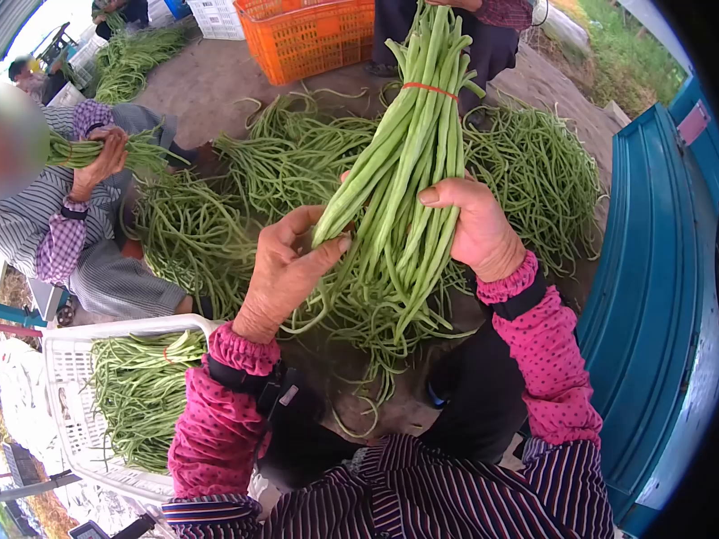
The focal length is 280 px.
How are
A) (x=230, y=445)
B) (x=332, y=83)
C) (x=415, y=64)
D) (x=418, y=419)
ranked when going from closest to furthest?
1. (x=415, y=64)
2. (x=230, y=445)
3. (x=418, y=419)
4. (x=332, y=83)

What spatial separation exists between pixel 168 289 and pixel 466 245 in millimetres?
601

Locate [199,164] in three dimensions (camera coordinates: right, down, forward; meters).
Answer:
(-0.547, -0.373, 0.799)

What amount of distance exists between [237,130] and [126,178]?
44.6cm

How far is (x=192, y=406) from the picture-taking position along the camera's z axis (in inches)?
8.83

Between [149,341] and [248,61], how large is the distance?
1209mm

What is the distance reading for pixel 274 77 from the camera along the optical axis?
815 mm

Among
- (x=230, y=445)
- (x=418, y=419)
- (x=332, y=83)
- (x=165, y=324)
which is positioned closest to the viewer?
(x=230, y=445)

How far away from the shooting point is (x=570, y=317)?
0.771 feet

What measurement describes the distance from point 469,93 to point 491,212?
2.852 feet

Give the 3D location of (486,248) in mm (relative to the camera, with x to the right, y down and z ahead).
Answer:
(119, -18, 237)

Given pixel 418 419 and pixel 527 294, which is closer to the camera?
pixel 527 294

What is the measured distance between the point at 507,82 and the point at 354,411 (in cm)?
147.0

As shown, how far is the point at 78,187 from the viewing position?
11.98 inches

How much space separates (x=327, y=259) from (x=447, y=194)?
0.377ft

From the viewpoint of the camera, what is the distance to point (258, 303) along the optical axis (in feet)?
0.75

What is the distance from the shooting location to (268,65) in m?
0.76

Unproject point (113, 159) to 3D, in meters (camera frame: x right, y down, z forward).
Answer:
(-0.461, -0.214, 0.340)

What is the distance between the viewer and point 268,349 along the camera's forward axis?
246 millimetres

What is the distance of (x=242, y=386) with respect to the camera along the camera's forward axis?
0.23 metres

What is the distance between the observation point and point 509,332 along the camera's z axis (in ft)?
0.84

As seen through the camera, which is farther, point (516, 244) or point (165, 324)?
point (165, 324)

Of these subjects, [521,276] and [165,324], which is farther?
[165,324]
